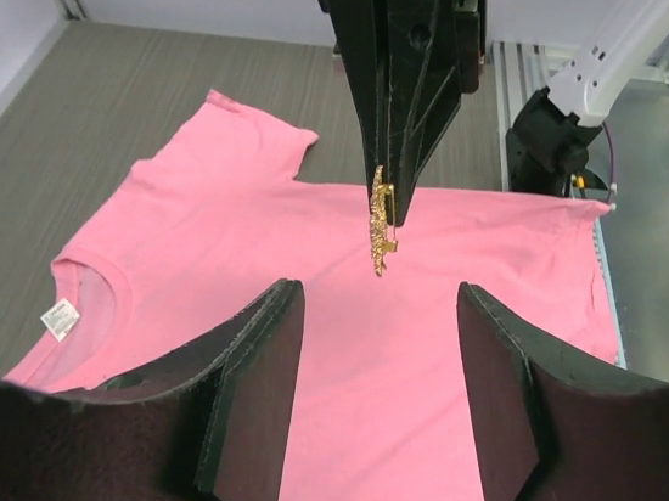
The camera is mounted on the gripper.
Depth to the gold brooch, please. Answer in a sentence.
The estimated depth of the gold brooch from the camera is 19.7 cm.
